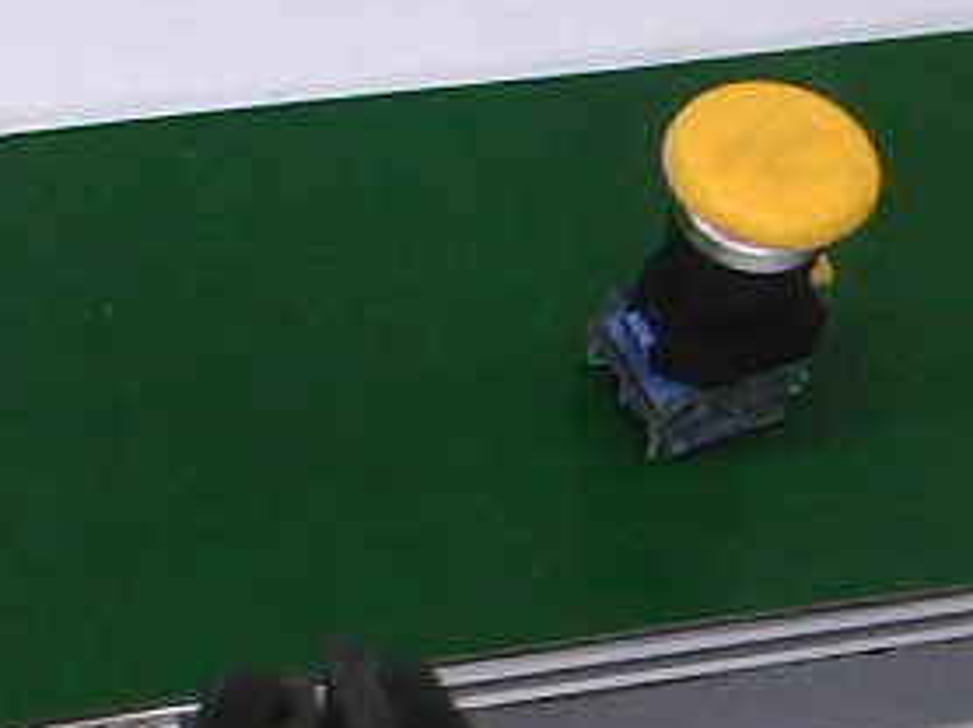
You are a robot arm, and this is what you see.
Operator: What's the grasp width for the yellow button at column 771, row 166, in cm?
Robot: Roughly 3.7 cm
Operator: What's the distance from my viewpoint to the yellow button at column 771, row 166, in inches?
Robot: Roughly 11.8 in
